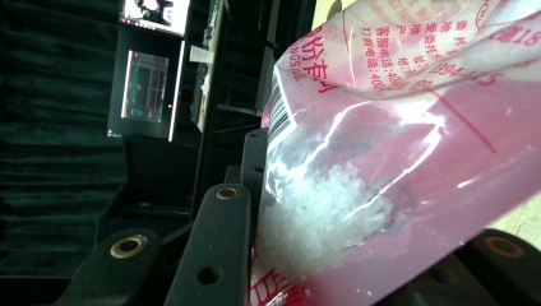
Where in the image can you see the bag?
(397,179)

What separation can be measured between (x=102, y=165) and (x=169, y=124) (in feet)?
2.007

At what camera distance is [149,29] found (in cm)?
152.1

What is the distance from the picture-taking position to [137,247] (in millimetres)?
60

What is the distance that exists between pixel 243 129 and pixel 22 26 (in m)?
1.416

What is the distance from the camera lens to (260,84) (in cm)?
172.8

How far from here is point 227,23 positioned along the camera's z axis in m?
1.169

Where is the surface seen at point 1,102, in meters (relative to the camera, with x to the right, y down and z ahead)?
(-1.593, -0.300, 1.633)

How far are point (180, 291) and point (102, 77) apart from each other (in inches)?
81.28

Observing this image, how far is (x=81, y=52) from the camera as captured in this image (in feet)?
5.580

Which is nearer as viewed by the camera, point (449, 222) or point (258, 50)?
point (449, 222)

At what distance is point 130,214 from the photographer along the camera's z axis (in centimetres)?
149.2

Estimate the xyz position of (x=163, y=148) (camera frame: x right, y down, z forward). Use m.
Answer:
(-0.620, -0.027, 1.608)

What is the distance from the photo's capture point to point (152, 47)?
60.45 inches

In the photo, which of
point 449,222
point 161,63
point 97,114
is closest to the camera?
point 449,222

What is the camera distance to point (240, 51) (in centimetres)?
187.9

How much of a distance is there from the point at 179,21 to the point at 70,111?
2.969 feet
